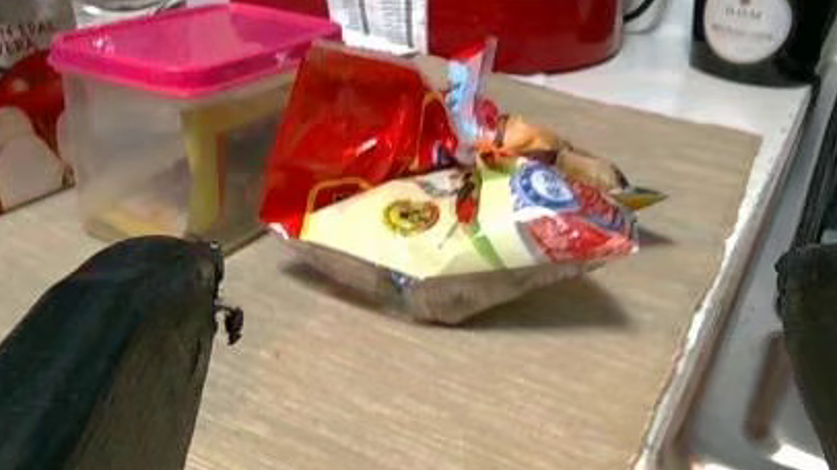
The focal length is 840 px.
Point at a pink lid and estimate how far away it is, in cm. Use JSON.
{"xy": [201, 50], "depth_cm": 25.1}
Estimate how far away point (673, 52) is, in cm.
57.7
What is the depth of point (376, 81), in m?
0.233
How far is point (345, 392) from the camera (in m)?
0.205
